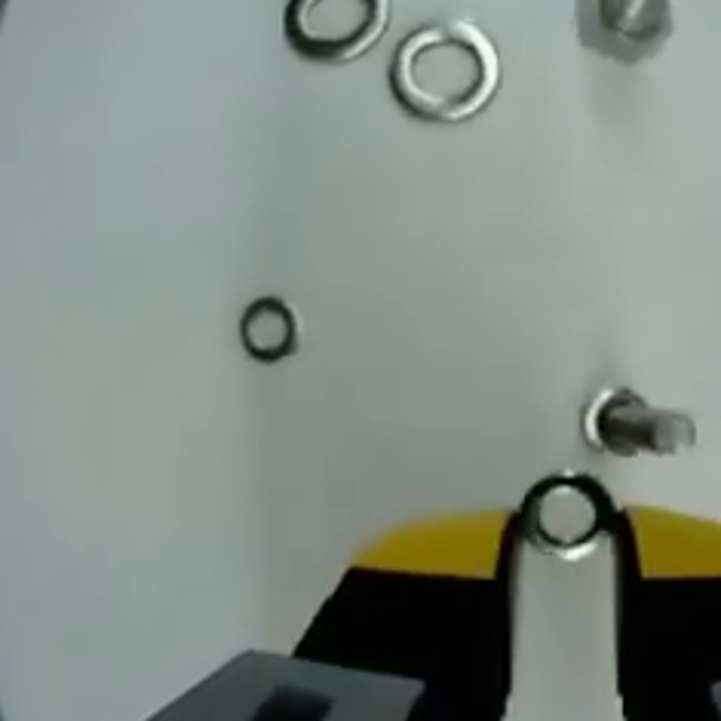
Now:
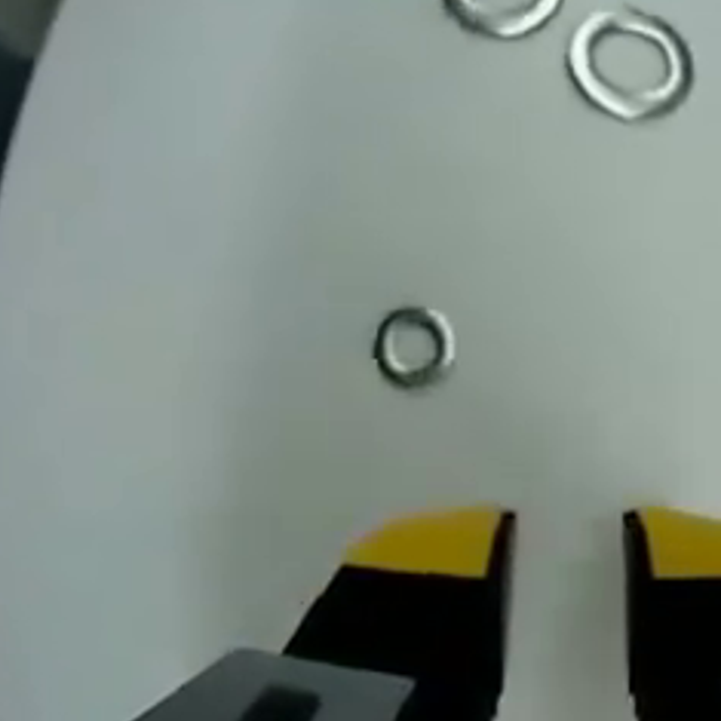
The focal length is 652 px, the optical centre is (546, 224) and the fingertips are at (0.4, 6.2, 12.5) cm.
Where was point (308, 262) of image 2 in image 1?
[186, 266]
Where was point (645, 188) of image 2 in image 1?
[463, 183]
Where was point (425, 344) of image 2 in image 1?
[279, 327]
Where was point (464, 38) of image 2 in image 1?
[305, 64]
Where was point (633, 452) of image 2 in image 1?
[451, 414]
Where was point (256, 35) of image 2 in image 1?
[139, 79]
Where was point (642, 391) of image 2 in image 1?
[454, 360]
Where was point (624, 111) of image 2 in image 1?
[441, 115]
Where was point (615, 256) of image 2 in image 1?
[431, 243]
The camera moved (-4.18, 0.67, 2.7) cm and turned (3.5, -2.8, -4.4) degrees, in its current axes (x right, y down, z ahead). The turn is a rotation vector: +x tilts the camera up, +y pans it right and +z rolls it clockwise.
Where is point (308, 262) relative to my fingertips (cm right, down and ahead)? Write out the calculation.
In image 1: (186, 266)
Lens distortion: too large to triangulate
Depth by eye ≈ 15.2 cm
Right of the camera ≈ -5.8 cm
Down from the camera ≈ 0.9 cm
Offset = (right, down, depth) − fingertips = (-5.8, 0.9, 15.2) − (0.4, 6.2, 12.5) = (-6.2, -5.3, 2.7) cm
Would closing now pinch that exact spot? no
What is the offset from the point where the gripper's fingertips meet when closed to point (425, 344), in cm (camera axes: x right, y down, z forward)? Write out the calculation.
In image 1: (279, 327)
Lens distortion: too large to triangulate
Depth by eye ≈ 14.8 cm
Right of the camera = (x − centre x) × depth ÷ focal length = (425 − 546) × 14.8 ÷ 652 = -2.7 cm
Down from the camera = (y − centre y) × depth ÷ focal length = (344 − 224) × 14.8 ÷ 652 = 2.7 cm
Offset = (right, down, depth) − fingertips = (-2.7, 2.7, 14.8) − (0.4, 6.2, 12.5) = (-3.1, -3.5, 2.3) cm
Would closing now pinch that exact spot? no
